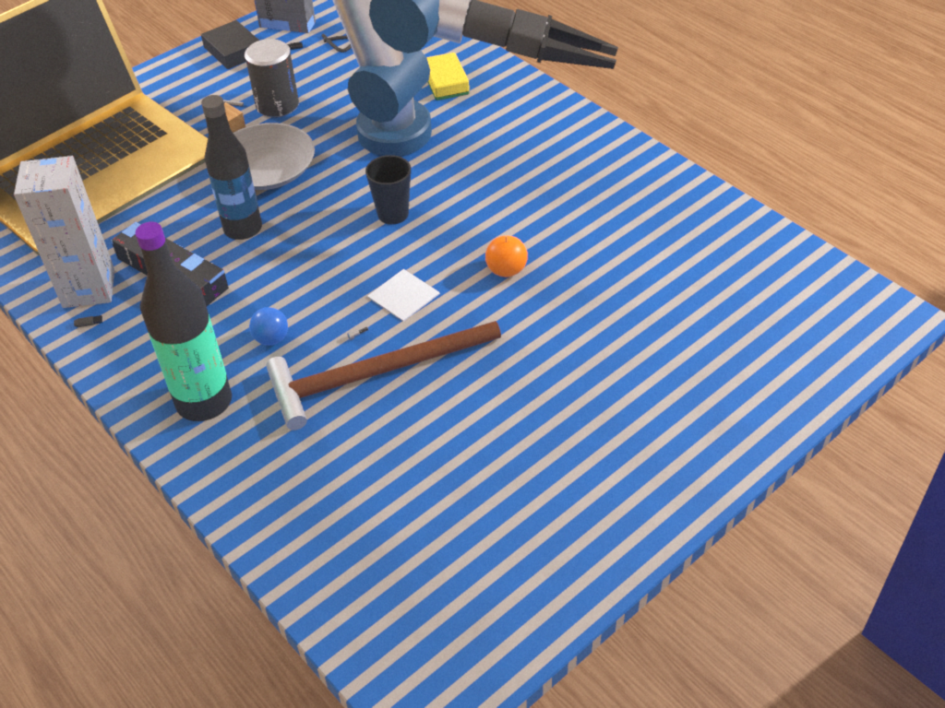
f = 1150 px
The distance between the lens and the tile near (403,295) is 1.64 meters.
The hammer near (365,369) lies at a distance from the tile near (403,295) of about 0.16 meters.
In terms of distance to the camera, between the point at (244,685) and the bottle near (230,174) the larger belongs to the point at (244,685).
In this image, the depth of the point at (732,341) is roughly 1.56 meters.
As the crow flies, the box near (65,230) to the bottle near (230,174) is 0.24 meters.
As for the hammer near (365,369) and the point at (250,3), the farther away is the point at (250,3).
